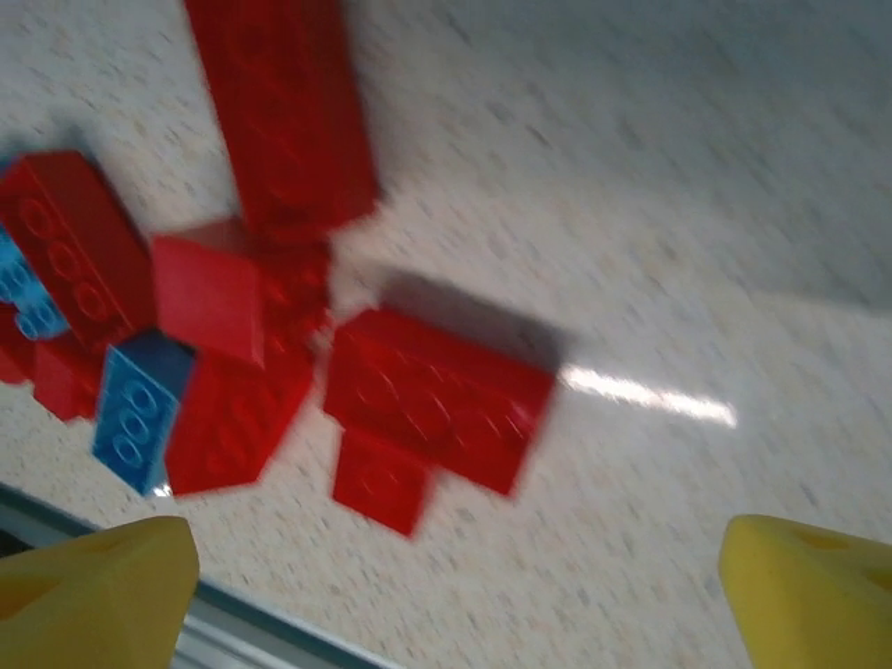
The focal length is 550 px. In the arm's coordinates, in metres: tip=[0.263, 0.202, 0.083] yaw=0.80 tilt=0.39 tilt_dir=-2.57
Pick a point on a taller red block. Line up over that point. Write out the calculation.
Taller red block: pixel (463, 404)
Spot straight below the gripper: (533, 400)
Gap right in the image ≈ -0.018 m
Gap up in the image ≈ -0.004 m
Image right, in the arm's axes = (cos(yaw), sin(yaw)) = (cos(0.80), sin(0.80)) = (0.697, 0.717)
Image up, in the arm's axes = (-sin(yaw), cos(yaw)) = (-0.717, 0.697)
Move = gap right · image right + gap up · image up = -0.018 · (0.697, 0.717) + (-0.004) · (-0.717, 0.697) = (-0.010, -0.016) m
Goal = tip + move = (0.263, 0.202) + (-0.010, -0.016) = (0.253, 0.186) m
Length of the move = √((-0.010)² + (-0.016)²) = 0.019 m
Lined up to begin with (within 0.02 m)? 0.019 < 0.02, so yes
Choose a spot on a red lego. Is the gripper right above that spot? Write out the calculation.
Red lego: pixel (273, 55)
Spot straight below the gripper: (533, 400)
Gap right in the image ≈ -0.065 m
Gap up in the image ≈ 0.083 m
Image right, in the arm's axes = (cos(yaw), sin(yaw)) = (cos(0.80), sin(0.80)) = (0.697, 0.717)
Image up, in the arm's axes = (-sin(yaw), cos(yaw)) = (-0.717, 0.697)
Move = gap right · image right + gap up · image up = -0.065 · (0.697, 0.717) + 0.083 · (-0.717, 0.697) = (-0.105, 0.011) m
Goal = tip + move = (0.263, 0.202) + (-0.105, 0.011) = (0.158, 0.213) m
Length of the move = √((-0.105)² + 0.011²) = 0.106 m
Lined up (within 0.02 m)? 0.106 ≥ 0.02, so no
